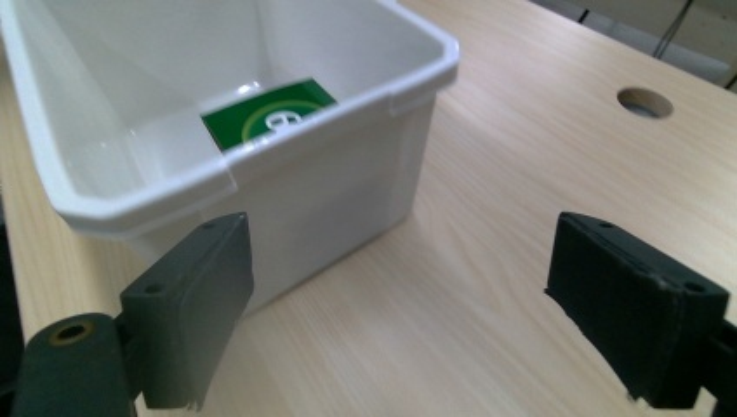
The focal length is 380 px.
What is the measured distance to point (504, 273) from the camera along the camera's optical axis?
24.6 centimetres

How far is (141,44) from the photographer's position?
0.292 meters

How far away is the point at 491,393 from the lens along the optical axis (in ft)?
0.662

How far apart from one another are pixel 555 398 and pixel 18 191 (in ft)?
1.310

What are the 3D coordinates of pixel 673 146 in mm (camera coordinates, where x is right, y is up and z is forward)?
(256, 51, 314)

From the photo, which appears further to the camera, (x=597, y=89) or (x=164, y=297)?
(x=597, y=89)

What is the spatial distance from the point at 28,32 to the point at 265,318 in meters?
0.212

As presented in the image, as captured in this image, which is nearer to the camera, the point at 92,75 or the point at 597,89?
the point at 92,75

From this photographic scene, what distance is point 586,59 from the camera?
15.51 inches

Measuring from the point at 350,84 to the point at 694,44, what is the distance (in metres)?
1.284

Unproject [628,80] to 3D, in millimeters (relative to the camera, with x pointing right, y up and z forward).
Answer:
(258, 126, 372)

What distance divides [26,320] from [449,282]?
0.857 ft

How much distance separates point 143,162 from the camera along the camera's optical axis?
308mm

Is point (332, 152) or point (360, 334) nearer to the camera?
point (332, 152)

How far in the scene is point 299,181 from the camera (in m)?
0.170

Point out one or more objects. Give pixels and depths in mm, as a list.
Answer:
- green box (270, 113): 221 mm
- bin (305, 183): 174 mm

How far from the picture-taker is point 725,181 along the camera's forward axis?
291 mm

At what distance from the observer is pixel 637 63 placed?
0.389 m
